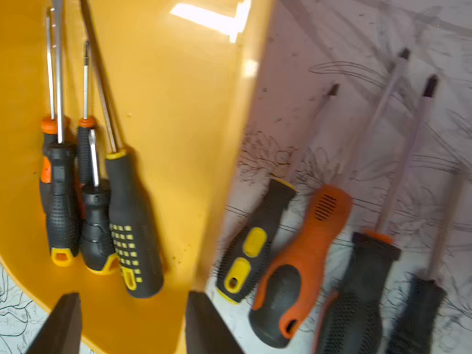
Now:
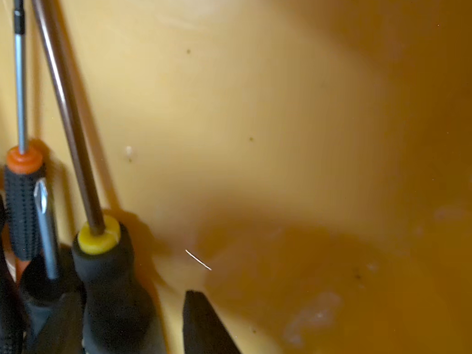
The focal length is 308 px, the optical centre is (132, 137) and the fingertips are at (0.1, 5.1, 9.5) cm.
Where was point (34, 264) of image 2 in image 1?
[87, 183]
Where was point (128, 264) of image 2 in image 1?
[132, 167]
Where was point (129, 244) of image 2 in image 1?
[132, 159]
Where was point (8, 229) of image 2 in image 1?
[77, 160]
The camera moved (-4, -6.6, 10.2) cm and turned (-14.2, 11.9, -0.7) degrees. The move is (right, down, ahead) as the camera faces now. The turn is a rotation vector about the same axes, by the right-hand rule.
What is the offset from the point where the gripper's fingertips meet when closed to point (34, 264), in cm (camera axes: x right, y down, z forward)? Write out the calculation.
In image 1: (87, 183)
Lens distortion: small
With the camera's turn undone = (87, 183) rotated by (14.2, -11.9, 0.7) degrees = (19, 105)
Parallax in y = 105 - 264 = -159 px
Pixels from centre = 105 - 137 = -32 px
Depth = (focal length * move down - pixels from centre * move ahead) / parallax = (308 * (-6.6) - (-32) * 10.2) / (-159) = (-2032.8 - (-326.4)) / (-159) = -1706.4 / (-159) = 10.7 cm
Right of the camera ≈ -3.4 cm
Down from the camera ≈ 4.1 cm
Offset = (right, down, depth) - fingertips = (-3.4, 4.1, 10.7) - (0.1, 5.1, 9.5) = (-3.5, -1.0, 1.2) cm
If I closed now, would that point be between the fingertips? maybe
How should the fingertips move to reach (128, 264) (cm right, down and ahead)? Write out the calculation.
In image 1: (132, 167)
Lens distortion: small
With the camera's turn undone = (132, 167) rotated by (14.2, -11.9, 0.7) degrees = (67, 89)
Parallax in y = 89 - 264 = -175 px
Pixels from centre = 89 - 137 = -48 px
Depth = (focal length * move down - pixels from centre * move ahead) / parallax = (308 * (-6.6) - (-48) * 10.2) / (-175) = (-2032.8 - (-489.6)) / (-175) = -1543.2 / (-175) = 8.8 cm
Right of the camera ≈ -0.1 cm
Down from the camera ≈ 3.4 cm
Offset = (right, down, depth) - fingertips = (-0.1, 3.4, 8.8) - (0.1, 5.1, 9.5) = (-0.2, -1.7, -0.7) cm
If I closed now, would that point be between the fingertips? no
